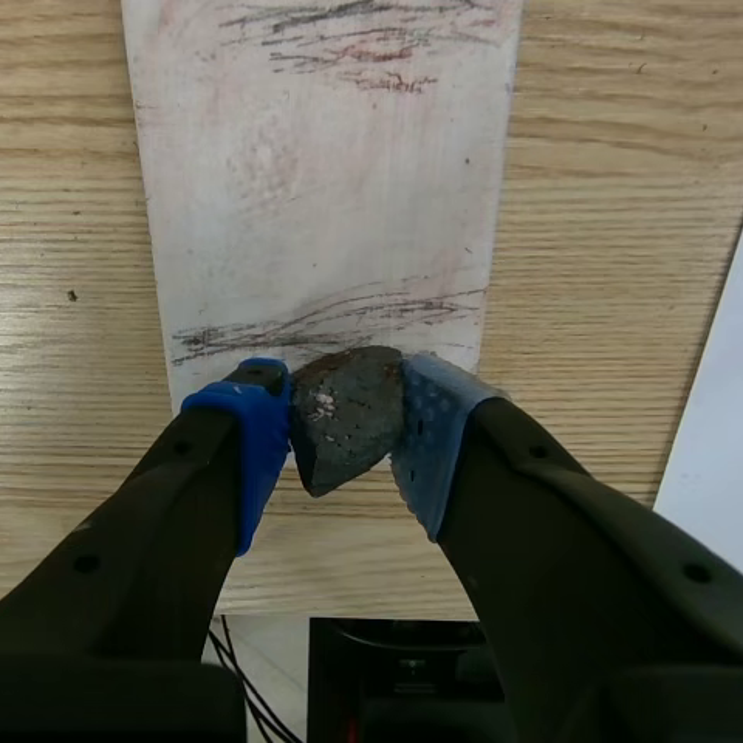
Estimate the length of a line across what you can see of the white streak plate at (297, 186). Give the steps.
Real span ≈ 6.0 cm
Edges: (147, 202), (497, 202)
Span in the image = 497 - 147 = 350 px
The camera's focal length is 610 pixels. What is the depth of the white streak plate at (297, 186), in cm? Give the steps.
Depth = focal length · real span / span in the image = 610 · 6.0 / 350 = 10.5 cm
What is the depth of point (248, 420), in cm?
11.2
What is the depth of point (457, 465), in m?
0.11
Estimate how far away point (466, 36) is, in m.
0.09
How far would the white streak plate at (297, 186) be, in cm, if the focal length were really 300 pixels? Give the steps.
Depth = focal length · real span / span in the image = 300 · 6.0 / 350 = 5.1 cm
